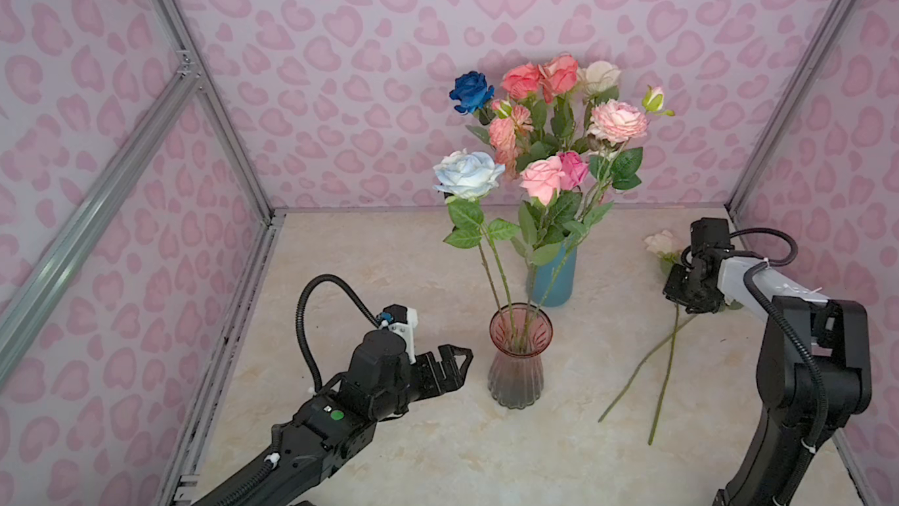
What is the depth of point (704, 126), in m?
1.09
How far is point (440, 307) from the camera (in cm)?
105.4
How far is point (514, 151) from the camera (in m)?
0.79
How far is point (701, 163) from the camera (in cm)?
116.9
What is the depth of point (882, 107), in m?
0.83
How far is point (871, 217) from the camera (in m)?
0.86
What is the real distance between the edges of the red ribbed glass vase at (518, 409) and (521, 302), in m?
0.20
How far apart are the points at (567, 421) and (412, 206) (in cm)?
65.3
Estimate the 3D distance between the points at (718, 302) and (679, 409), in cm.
20.9
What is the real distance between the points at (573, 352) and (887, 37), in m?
0.76
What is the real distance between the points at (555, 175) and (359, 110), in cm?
58.6
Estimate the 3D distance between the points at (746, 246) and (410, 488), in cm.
96.2
